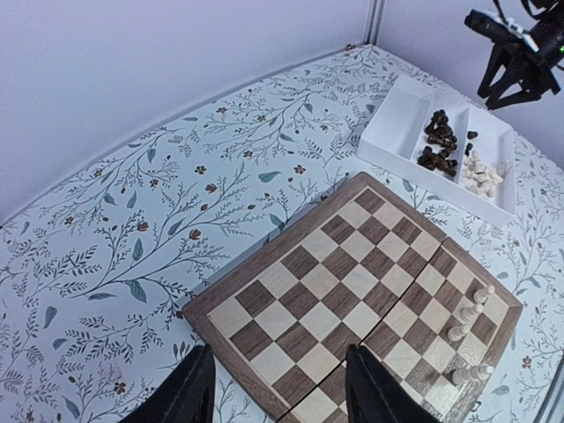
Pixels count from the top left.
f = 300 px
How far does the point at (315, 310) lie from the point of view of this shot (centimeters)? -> Somewhere near 28.2 cm.
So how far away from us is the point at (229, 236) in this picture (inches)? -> Looks like 14.1 in.
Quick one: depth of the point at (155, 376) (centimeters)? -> Close to 25.6 cm.
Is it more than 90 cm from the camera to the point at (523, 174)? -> No
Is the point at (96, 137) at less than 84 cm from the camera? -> Yes
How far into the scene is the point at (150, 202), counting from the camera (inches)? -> Around 15.2 in.
